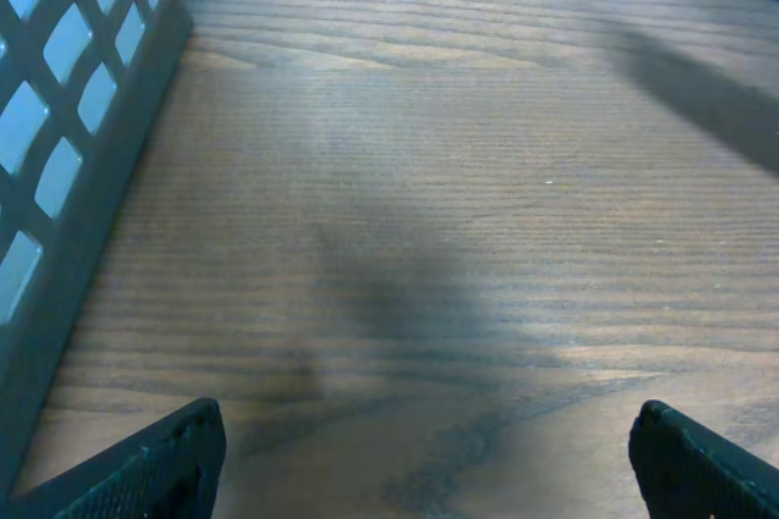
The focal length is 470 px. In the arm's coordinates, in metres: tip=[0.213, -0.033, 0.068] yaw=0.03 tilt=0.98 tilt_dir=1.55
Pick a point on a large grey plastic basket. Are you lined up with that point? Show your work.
Large grey plastic basket: at (67, 59)
Going straight down, the gripper lands at: (403, 468)
Error right in the image ≈ -0.112 m
Error up in the image ≈ 0.108 m
Image right, in the arm's axes = (cos(yaw), sin(yaw)) = (cos(0.03), sin(0.03)) = (1.000, 0.030)
Image up, in the arm's axes = (-sin(yaw), cos(yaw)) = (-0.030, 1.000)
Move = error right × image right + error up × image up = -0.112 × (1.000, 0.030) + 0.108 × (-0.030, 1.000) = (-0.115, 0.105) m
Goal = tip + move = (0.213, -0.033) + (-0.115, 0.105) = (0.098, 0.072) m
Length of the move = √((-0.115)² + 0.105²) = 0.156 m
Lined up (within 0.02 m)? 0.156 ≥ 0.02, so no
